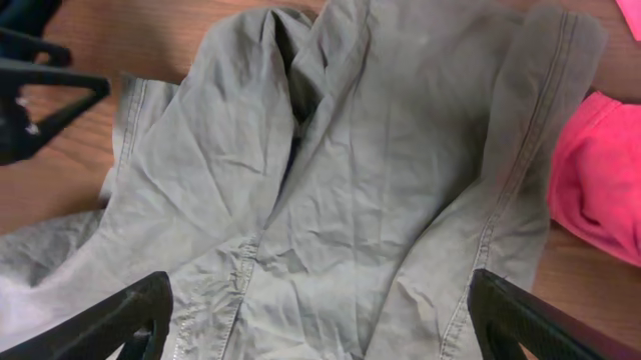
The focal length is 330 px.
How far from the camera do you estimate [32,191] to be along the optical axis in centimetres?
32.5

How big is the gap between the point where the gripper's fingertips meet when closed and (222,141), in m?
0.173

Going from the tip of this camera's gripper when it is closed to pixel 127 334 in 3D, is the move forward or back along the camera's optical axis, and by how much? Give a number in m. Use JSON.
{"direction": "back", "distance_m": 0.019}

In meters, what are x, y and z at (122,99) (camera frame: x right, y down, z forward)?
(-0.190, -0.077, 0.314)

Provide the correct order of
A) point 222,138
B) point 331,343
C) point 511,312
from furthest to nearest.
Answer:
point 331,343 → point 222,138 → point 511,312

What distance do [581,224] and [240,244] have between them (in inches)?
10.62

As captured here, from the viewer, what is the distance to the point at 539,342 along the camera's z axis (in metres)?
0.064

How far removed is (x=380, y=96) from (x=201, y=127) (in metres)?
0.153

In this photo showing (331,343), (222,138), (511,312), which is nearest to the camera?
(511,312)

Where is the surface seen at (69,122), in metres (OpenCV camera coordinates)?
(-0.185, -0.042, 0.240)

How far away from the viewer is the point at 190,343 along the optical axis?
27.7 cm

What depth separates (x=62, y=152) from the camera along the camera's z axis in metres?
0.327

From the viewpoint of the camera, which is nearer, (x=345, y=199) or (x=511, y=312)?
(x=511, y=312)

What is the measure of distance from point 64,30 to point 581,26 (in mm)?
491

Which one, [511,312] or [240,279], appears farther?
[240,279]

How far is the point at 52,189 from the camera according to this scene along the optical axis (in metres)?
0.322

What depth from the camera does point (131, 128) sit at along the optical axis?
1.023ft

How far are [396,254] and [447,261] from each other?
0.040 m

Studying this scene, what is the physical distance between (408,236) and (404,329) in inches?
2.86

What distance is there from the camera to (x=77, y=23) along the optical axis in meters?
0.350

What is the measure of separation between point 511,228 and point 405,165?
96 millimetres

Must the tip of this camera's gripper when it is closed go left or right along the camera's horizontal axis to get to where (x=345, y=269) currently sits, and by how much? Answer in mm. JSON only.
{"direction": "right", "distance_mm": 23}

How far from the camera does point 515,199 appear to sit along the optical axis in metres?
0.257

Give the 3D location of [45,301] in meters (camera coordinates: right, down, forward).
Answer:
(-0.250, 0.113, 0.296)

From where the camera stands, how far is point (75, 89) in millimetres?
337

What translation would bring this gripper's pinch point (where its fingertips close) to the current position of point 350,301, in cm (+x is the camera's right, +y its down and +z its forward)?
(2.7, 6.5, 16.9)

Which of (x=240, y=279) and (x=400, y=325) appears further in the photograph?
(x=240, y=279)
